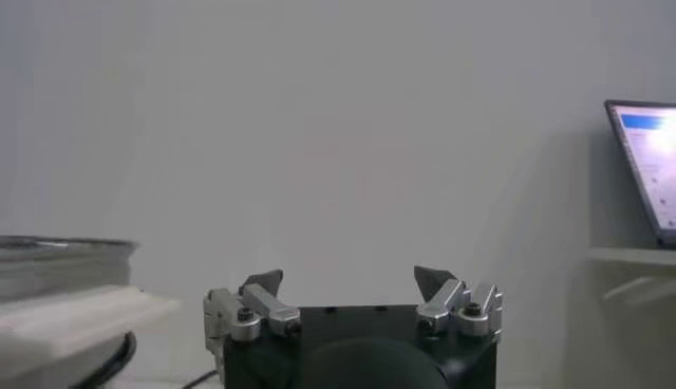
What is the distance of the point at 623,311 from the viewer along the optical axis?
2.010ft

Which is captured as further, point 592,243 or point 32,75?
point 592,243

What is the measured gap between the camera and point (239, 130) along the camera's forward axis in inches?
22.47

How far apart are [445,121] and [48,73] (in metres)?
0.652

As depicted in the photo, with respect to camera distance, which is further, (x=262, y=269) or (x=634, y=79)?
(x=634, y=79)

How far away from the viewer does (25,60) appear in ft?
1.765

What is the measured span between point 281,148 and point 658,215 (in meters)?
0.601

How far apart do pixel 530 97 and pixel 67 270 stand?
715 millimetres

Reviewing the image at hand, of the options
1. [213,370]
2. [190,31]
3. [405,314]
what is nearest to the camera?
[405,314]

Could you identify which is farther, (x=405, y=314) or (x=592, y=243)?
(x=592, y=243)

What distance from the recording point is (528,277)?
60.5cm

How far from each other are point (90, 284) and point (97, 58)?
1.724 ft

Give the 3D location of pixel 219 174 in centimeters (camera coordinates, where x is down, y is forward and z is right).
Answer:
(-4.1, 56.1, -19.5)

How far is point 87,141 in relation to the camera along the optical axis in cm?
54.2

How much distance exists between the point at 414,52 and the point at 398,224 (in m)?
0.309

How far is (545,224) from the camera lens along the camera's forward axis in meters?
0.619

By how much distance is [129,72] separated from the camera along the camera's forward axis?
556 millimetres

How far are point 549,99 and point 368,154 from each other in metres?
0.366

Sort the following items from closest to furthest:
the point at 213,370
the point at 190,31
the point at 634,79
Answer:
1. the point at 213,370
2. the point at 190,31
3. the point at 634,79

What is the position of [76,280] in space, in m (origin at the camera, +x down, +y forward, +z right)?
(0.040, 0.174, -0.133)

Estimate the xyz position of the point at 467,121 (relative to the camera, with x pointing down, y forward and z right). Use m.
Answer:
(-0.142, 0.621, 0.227)

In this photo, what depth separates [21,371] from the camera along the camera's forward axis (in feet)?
0.405

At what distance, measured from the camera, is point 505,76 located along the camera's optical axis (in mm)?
640
